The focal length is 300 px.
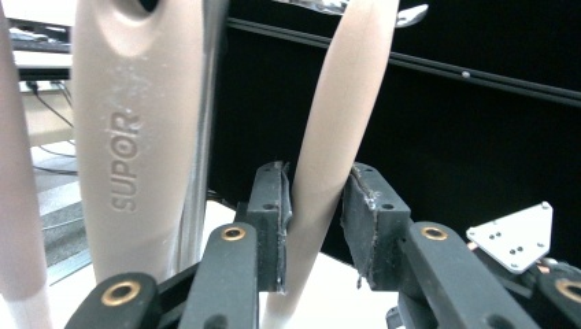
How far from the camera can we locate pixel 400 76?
100.4 centimetres

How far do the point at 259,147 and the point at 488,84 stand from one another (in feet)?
2.895

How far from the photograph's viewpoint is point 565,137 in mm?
839

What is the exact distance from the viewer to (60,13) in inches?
59.68

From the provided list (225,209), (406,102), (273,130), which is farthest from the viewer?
(273,130)

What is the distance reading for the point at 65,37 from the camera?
5.139ft

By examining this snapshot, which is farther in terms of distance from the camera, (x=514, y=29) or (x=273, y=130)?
(x=273, y=130)

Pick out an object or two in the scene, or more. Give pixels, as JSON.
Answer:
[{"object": "wider handle marked SUPOR", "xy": [129, 137]}]

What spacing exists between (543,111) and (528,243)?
2.660ft

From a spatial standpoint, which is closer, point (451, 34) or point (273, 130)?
point (451, 34)

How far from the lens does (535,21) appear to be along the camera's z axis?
803 mm

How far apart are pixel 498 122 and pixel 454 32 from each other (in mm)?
308

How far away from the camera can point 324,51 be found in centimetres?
109.6

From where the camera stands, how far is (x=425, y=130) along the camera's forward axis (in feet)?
3.322

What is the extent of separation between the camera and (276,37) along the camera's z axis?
1161 mm

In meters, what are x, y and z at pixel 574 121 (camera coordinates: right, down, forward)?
(0.790, -0.121, 0.821)

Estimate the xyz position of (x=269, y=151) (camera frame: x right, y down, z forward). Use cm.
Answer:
(-9.3, -6.0, 133.0)

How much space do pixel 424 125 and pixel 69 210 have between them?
5.580ft
